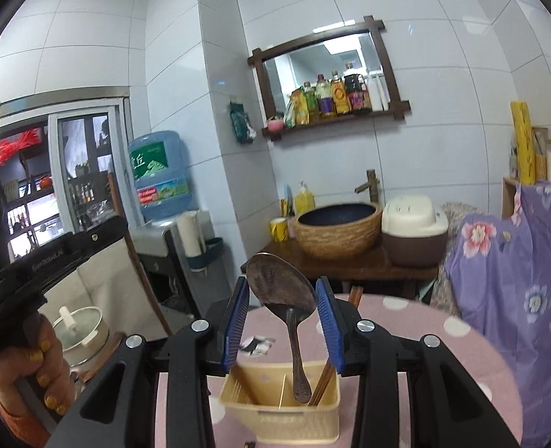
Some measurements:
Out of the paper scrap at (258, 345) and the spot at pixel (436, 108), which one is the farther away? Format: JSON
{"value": "spot at pixel (436, 108)"}
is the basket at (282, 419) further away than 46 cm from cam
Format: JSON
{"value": false}
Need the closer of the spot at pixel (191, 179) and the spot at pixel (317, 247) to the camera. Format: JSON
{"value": "spot at pixel (317, 247)"}
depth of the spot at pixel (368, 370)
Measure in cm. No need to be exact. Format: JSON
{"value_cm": 5}
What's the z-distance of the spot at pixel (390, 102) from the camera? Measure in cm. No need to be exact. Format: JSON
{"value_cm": 83}
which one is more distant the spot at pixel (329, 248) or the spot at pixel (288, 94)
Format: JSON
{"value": "spot at pixel (288, 94)"}
